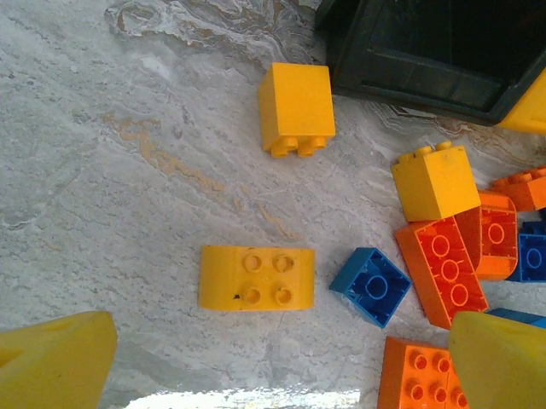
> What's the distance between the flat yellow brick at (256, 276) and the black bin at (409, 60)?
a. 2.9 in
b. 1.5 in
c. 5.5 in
c.
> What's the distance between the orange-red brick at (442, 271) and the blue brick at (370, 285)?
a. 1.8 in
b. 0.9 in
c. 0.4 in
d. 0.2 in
a.
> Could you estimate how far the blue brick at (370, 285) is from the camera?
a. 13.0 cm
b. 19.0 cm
b.
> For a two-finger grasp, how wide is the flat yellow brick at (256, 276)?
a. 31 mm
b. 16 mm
a.
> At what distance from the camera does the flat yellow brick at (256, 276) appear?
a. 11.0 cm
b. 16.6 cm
b.
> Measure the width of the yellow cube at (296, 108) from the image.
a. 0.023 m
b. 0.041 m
b.
